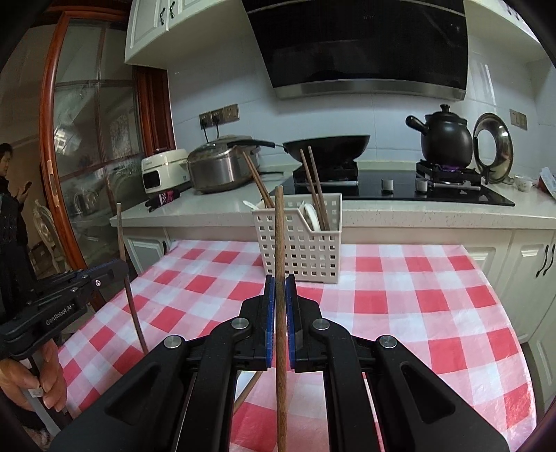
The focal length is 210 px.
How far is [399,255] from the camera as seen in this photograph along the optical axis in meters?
0.423

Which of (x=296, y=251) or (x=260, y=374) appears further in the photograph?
(x=296, y=251)

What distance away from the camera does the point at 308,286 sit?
1.257ft

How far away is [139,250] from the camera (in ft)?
2.688

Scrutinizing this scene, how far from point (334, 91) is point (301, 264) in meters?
0.812

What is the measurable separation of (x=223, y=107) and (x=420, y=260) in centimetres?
114.0

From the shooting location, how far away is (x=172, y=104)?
1082mm

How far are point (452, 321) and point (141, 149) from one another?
1.551 meters

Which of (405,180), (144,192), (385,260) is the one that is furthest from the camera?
(144,192)

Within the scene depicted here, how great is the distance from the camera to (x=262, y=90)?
0.922 m

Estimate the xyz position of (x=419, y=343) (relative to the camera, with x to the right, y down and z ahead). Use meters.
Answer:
(0.192, 0.155, 0.218)

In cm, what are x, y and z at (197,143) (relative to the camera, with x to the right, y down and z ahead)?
(-49.1, -51.8, 115.1)

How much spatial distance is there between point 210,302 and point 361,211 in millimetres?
359

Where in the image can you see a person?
(5, 186)

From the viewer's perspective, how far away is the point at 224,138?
83.2 centimetres

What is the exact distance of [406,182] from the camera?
0.618 metres

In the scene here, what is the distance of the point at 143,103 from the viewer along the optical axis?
3.199ft

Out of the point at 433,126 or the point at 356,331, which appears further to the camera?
the point at 433,126
